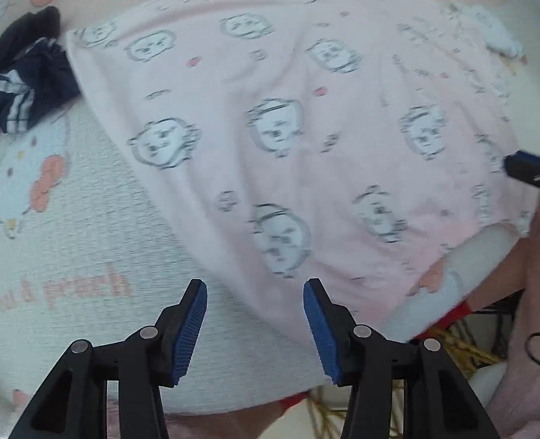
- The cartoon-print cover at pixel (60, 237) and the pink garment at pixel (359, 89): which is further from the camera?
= pink garment
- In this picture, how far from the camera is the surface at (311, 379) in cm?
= 15.7
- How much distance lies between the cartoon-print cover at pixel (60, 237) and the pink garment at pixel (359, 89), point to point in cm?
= 28.6
